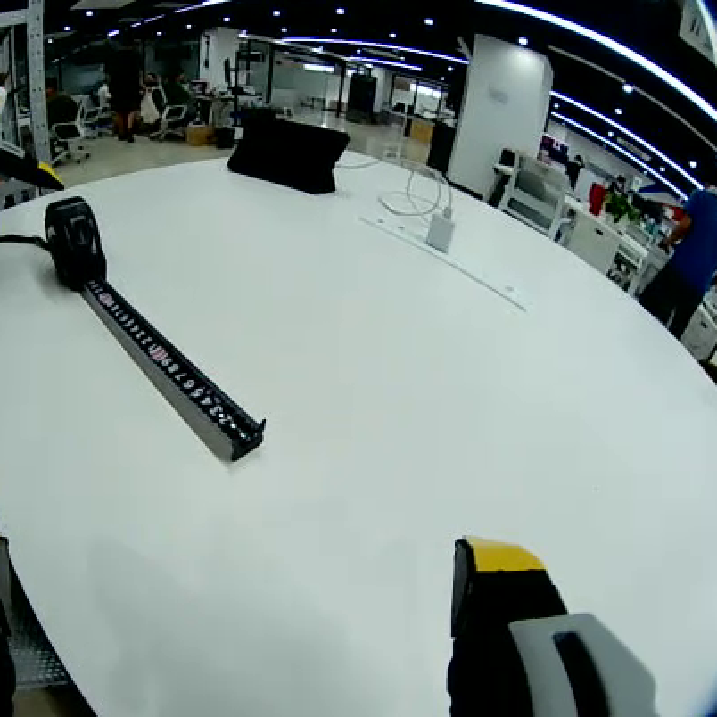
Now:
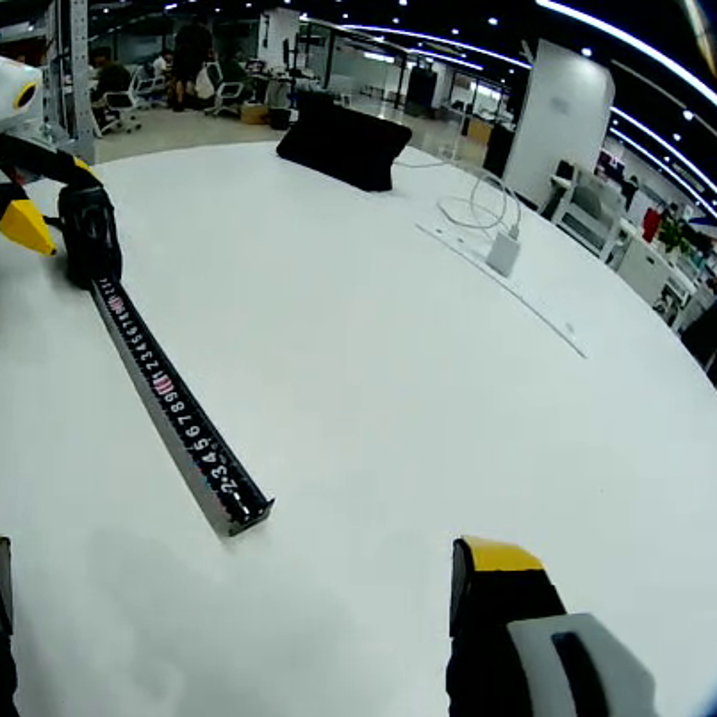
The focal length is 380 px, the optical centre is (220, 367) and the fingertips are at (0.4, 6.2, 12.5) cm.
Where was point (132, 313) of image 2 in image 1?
[122, 304]
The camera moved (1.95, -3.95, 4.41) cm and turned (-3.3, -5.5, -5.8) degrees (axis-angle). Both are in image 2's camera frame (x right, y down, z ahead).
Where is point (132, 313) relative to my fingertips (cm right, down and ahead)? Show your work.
Same point in image 1: (122, 304)
Lens distortion: small
With the camera's turn undone = (122, 304) rotated by (3.3, 5.5, 5.8) degrees = (167, 275)
Disparity in y = 275 - 313 = -38 px
Pixels from centre = 275 - 367 = -92 px
Depth = (focal length · move down - pixels from centre · move ahead) / disparity = (380 · (-3.95) - (-92) · 4.41) / (-38) = (-1501 - (-405.72)) / (-38) = -1095.28 / (-38) = 28.8 cm
Right of the camera ≈ -6.8 cm
Down from the camera ≈ -4.2 cm
From the fingertips = (right, down, depth) - fingertips = (-6.8, -4.2, 28.8) - (0.4, 6.2, 12.5) = (-7.2, -10.4, 16.3) cm
Between the fingers? no
